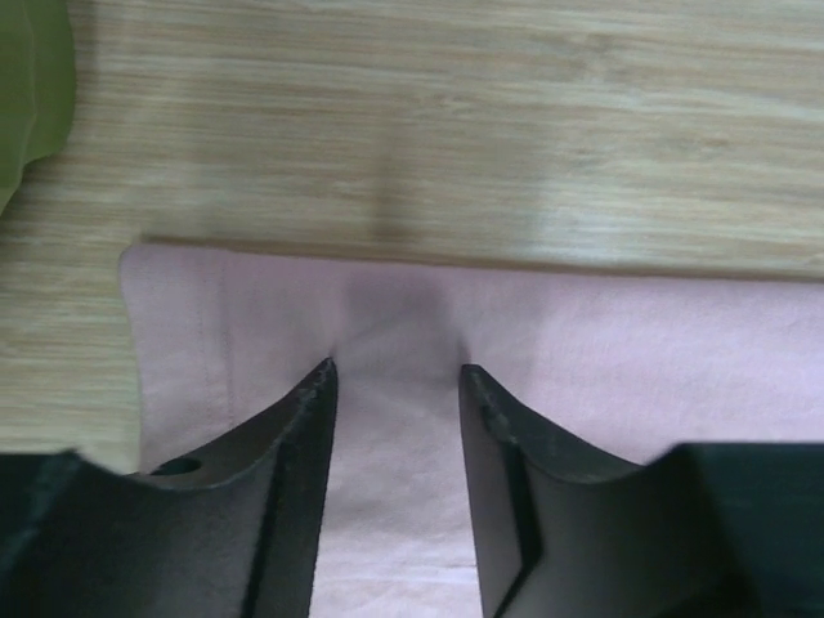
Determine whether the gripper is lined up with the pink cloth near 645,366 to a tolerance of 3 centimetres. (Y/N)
N
